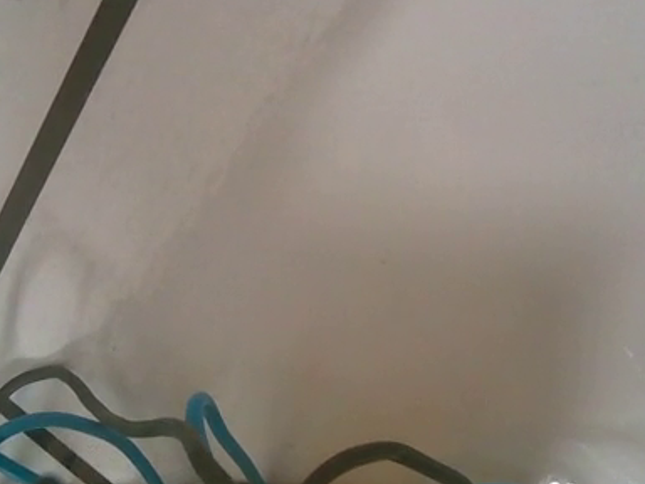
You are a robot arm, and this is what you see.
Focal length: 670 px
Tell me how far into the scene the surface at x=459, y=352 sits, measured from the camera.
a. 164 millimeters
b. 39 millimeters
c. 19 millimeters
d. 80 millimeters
d

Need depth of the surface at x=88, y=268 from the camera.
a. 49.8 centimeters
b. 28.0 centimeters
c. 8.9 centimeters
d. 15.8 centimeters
c

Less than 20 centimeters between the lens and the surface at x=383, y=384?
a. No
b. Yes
b

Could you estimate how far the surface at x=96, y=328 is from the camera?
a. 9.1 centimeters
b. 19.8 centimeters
a

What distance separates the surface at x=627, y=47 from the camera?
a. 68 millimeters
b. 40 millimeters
a

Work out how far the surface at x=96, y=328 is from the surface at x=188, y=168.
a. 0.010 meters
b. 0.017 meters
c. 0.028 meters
c

